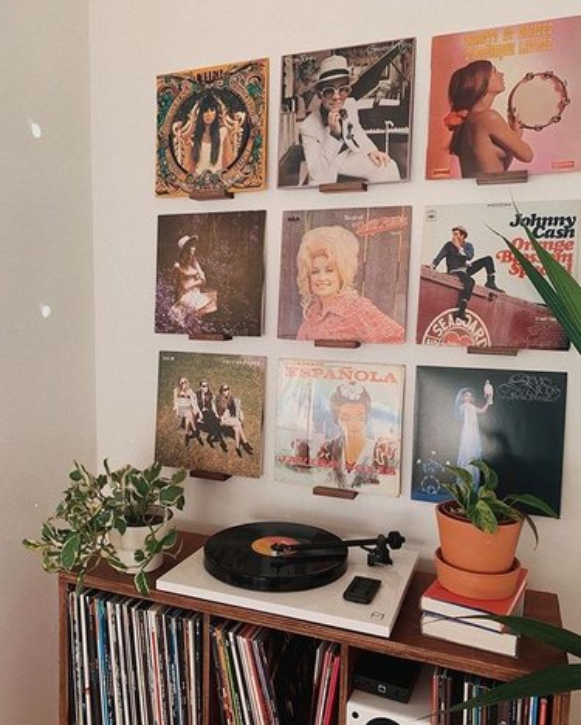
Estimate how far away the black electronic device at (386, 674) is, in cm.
112.2
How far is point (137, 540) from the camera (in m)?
1.295
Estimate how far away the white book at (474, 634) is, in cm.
103.2
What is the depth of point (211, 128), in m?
1.499
